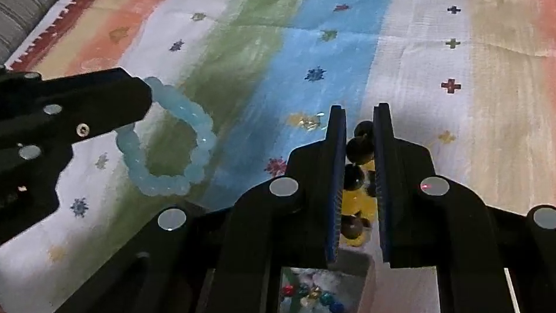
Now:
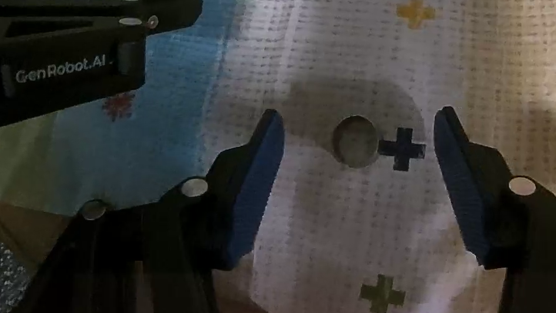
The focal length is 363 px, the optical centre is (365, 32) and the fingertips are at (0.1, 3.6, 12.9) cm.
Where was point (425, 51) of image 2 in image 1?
[450, 155]
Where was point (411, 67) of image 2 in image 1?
[444, 162]
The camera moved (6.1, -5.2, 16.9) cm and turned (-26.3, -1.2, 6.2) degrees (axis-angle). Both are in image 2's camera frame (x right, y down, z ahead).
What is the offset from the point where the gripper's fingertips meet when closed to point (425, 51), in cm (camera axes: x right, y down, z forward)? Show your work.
Same point in image 1: (450, 155)
Lens distortion: too large to triangulate
Depth ≈ 14.3 cm
Right of the camera = (x - centre x) · depth / focal length = (425 - 365) · 14.3 / 363 = 2.4 cm
Down from the camera = (y - centre y) · depth / focal length = (51 - 32) · 14.3 / 363 = 0.7 cm
From the fingertips = (right, down, depth) - fingertips = (2.4, 0.7, 14.3) - (0.1, 3.6, 12.9) = (2.3, -2.9, 1.4) cm
Would the fingertips close on that exact spot? no
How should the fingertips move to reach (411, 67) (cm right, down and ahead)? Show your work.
Same point in image 1: (444, 162)
Lens distortion: too large to triangulate
Depth ≈ 14.2 cm
Right of the camera = (x - centre x) · depth / focal length = (411 - 365) · 14.2 / 363 = 1.8 cm
Down from the camera = (y - centre y) · depth / focal length = (67 - 32) · 14.2 / 363 = 1.4 cm
From the fingertips = (right, down, depth) - fingertips = (1.8, 1.4, 14.2) - (0.1, 3.6, 12.9) = (1.7, -2.2, 1.3) cm
Would the fingertips close on that exact spot? no
